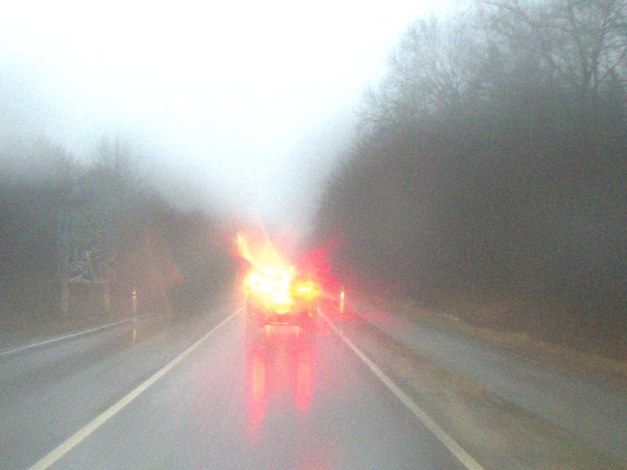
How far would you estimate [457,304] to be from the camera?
51574mm

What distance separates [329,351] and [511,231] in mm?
22108

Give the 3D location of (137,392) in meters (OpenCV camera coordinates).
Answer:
(-2.21, 1.89, 12.03)

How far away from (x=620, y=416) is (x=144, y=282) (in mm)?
30122

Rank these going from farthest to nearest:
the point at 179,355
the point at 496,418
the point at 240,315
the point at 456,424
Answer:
the point at 240,315 > the point at 179,355 > the point at 496,418 > the point at 456,424

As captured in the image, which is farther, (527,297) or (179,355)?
(527,297)

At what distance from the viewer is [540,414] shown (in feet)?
34.5

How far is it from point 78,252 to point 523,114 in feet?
62.2

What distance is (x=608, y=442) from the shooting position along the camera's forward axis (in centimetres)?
866

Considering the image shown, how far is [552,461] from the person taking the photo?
317 inches

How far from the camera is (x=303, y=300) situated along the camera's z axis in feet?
74.7

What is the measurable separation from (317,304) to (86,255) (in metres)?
20.4

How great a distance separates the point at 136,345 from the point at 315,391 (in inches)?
690

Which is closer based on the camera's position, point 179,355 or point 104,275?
point 179,355

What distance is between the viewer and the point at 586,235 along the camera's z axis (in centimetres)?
3182

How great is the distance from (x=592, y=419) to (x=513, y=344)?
34.8ft

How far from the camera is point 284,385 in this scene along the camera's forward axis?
2262cm

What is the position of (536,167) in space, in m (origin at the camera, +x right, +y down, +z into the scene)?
(8.41, -2.43, 36.60)

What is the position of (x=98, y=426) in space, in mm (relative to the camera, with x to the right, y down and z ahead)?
(-2142, 1813, 9516)

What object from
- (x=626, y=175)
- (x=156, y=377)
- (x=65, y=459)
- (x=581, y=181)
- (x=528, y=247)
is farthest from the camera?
(x=528, y=247)

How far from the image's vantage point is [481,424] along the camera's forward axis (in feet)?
33.2

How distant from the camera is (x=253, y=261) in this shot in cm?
2264
